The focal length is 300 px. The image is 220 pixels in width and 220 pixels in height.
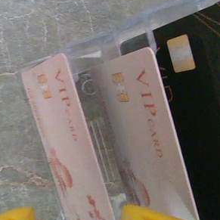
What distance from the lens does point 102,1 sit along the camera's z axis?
0.159 meters

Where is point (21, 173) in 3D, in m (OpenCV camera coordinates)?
(-0.050, 0.036, 0.164)

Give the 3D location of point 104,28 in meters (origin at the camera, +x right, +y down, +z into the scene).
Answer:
(-0.003, -0.044, 0.161)

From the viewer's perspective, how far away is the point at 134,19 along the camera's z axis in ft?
0.531

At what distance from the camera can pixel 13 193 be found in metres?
0.165

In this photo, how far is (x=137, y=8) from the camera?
162mm

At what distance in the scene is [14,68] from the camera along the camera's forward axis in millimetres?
158

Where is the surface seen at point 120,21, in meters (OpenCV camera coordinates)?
(0.005, -0.048, 0.161)

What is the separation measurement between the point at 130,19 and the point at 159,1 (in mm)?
18

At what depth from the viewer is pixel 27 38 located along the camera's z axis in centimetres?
15.7

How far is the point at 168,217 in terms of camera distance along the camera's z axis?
0.082m

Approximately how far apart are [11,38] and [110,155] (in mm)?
83

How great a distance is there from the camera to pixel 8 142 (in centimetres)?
16.2

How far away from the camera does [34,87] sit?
148 mm

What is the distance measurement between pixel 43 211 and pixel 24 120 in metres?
0.054
